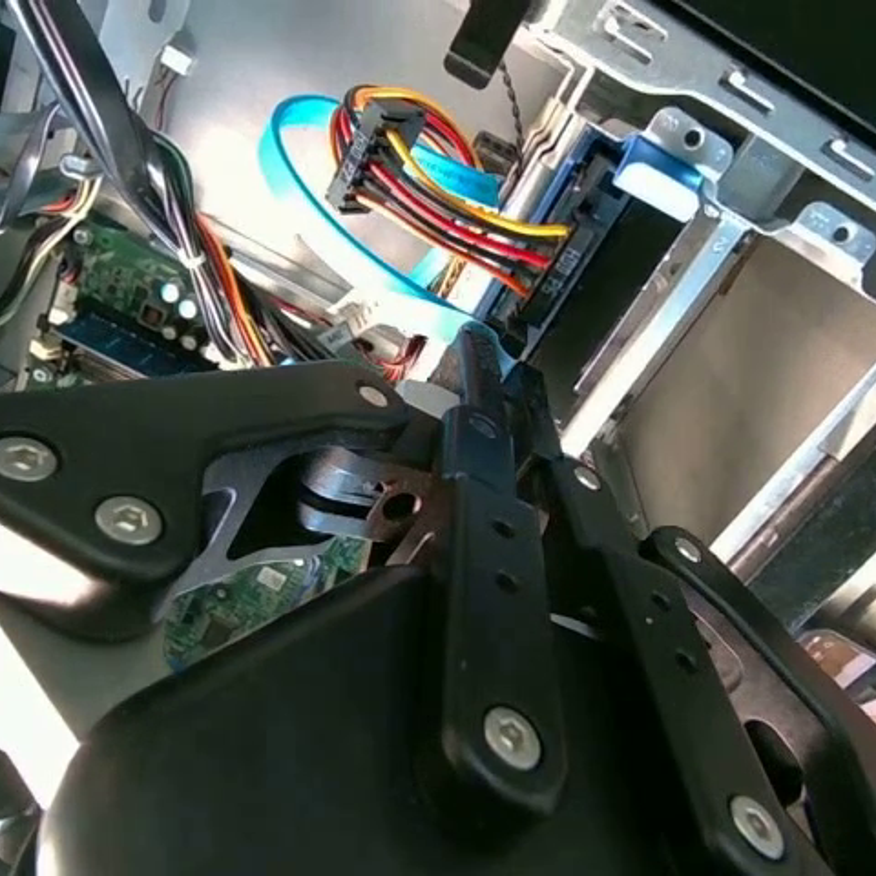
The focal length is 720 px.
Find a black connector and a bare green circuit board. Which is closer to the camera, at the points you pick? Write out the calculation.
Black connector: pixel (382, 117), depth: about 14.5 cm
Bare green circuit board: pixel (216, 615), depth: about 39.0 cm
Compare the depths: 14.5 < 39.0
Closer: black connector
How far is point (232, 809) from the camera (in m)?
0.055
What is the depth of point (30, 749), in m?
0.065
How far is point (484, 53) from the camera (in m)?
0.124
